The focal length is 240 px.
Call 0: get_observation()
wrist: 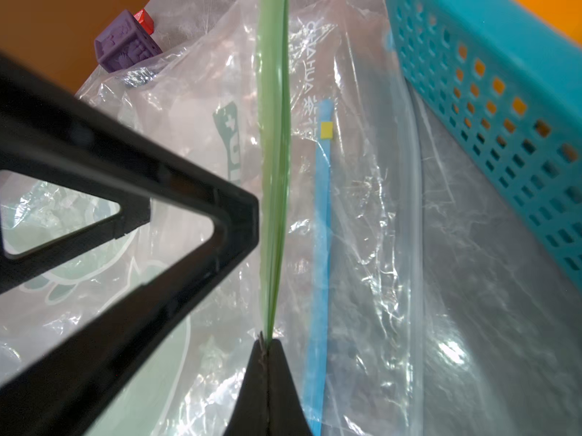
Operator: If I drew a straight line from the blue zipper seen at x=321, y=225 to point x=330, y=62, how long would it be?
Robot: Just about 14.1 centimeters.
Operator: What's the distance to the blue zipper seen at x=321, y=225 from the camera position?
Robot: About 17.8 centimeters.
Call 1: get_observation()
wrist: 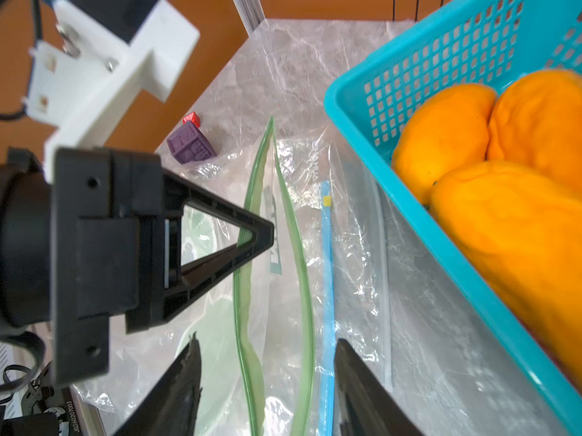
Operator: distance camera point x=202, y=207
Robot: Its depth is about 11.5 centimeters.
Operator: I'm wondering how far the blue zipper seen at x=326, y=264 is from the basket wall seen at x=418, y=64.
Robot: Just about 21.8 centimeters.
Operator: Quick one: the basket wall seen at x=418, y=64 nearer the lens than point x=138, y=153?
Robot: No.
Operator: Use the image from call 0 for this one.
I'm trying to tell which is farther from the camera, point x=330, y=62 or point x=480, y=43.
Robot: Point x=330, y=62 is the more distant one.
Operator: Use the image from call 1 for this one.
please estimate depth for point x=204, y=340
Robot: About 28.8 centimeters from the camera.
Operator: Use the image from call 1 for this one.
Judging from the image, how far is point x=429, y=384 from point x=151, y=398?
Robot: Roughly 23.6 centimeters in a straight line.
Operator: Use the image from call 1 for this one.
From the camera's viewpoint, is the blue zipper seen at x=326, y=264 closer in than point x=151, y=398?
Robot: No.
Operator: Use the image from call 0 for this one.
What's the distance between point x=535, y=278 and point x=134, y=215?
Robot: It's about 21.3 centimeters.
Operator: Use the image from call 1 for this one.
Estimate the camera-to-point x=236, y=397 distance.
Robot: Point x=236, y=397 sits about 25.5 centimeters away.
